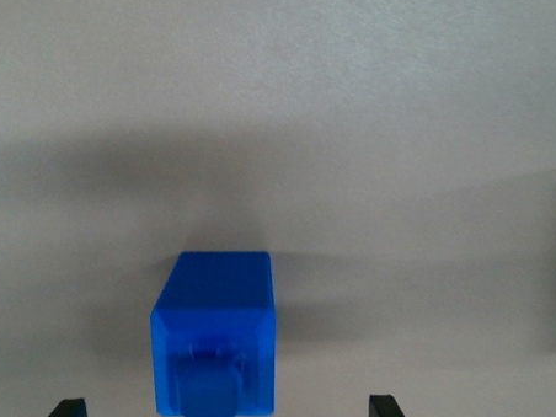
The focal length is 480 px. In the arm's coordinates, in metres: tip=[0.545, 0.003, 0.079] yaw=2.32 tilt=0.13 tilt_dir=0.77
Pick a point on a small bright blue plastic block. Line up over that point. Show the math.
Small bright blue plastic block: at (214, 313)
Spot straight below the gripper: (235, 366)
Error right in the picture ≈ -0.007 m
Error up in the picture ≈ 0.017 m
Picture right, in the arm's axes = (cos(yaw), sin(yaw)) = (cos(2.32), sin(2.32)) = (-0.681, 0.732)
Picture up, in the arm's axes = (-sin(yaw), cos(yaw)) = (-0.732, -0.681)
Move = error right * picture right + error up * picture up = -0.007 * (-0.681, 0.732) + 0.017 * (-0.732, -0.681) = (-0.008, -0.017) m
New position = tip + move = (0.545, 0.003) + (-0.008, -0.017) = (0.537, -0.014) m
Distance to move = sqrt((-0.008)^2 + (-0.017)^2) = 0.019 m
Lined up to begin with (within 0.02 m)? 0.019 < 0.02, so yes
